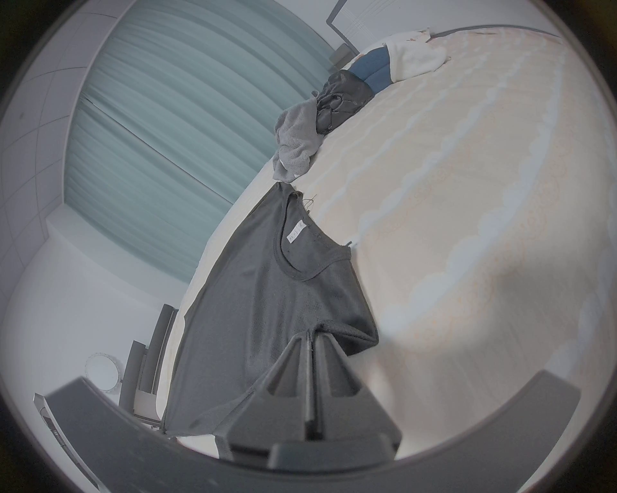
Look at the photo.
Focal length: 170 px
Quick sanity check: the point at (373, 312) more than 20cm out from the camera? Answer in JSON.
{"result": false}
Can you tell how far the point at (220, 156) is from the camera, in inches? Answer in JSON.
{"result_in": 52.4}
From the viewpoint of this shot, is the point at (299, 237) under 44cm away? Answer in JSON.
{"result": true}
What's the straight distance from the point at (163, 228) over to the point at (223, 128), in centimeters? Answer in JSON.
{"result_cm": 140.4}
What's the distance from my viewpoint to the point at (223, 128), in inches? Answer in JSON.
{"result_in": 46.6}
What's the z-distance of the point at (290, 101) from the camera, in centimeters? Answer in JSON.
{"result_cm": 114.6}
